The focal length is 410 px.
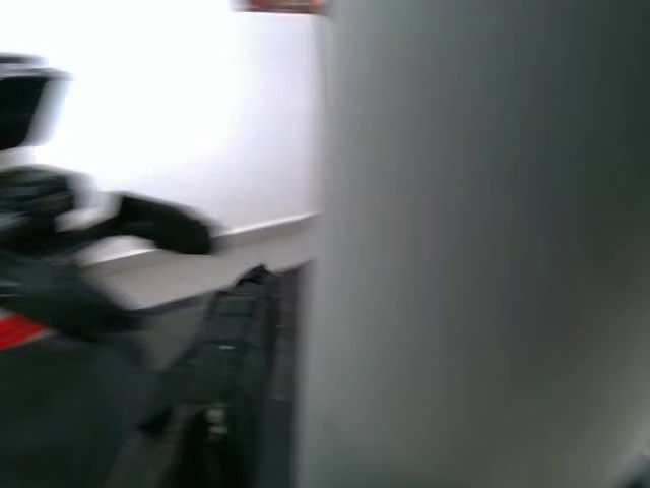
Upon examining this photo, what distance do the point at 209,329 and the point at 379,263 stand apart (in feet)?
0.124

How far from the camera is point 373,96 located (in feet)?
0.170

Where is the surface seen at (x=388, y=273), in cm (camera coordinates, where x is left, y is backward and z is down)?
(-0.8, -5.2, 0.4)

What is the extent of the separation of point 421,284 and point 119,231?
19.7 centimetres

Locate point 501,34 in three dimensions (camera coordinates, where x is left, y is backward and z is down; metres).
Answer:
(-0.017, -0.040, -0.020)

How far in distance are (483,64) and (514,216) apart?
0.016 meters

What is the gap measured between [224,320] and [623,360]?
62mm

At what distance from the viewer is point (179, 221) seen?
203 millimetres

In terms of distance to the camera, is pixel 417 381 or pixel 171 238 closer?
pixel 417 381

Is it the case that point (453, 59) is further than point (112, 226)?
No

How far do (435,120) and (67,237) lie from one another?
0.669ft

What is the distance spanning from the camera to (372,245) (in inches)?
2.05

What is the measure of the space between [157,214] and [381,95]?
0.180 meters

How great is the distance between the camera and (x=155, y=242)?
0.205m

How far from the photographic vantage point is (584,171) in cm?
4.2

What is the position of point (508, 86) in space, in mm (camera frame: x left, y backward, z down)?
(-19, -43, -16)

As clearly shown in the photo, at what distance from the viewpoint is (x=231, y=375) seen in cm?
6.5

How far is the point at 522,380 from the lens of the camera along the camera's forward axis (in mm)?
54

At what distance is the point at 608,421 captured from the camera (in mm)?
51

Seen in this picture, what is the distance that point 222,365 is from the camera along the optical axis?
0.066m

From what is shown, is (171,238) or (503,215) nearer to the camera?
(503,215)
